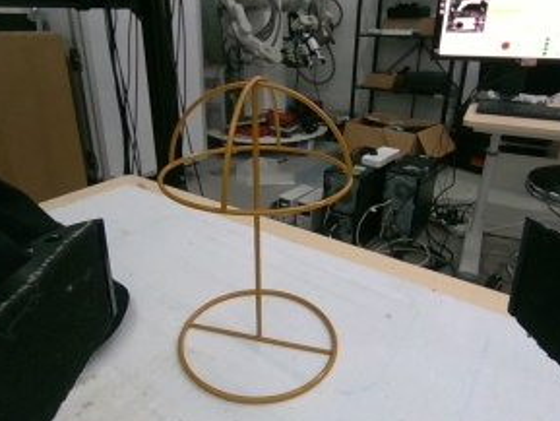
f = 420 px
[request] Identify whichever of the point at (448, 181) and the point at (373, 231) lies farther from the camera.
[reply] the point at (448, 181)
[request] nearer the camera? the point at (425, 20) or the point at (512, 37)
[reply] the point at (512, 37)
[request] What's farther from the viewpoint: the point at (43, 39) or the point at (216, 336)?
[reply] the point at (43, 39)
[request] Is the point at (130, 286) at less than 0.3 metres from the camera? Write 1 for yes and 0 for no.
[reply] 0
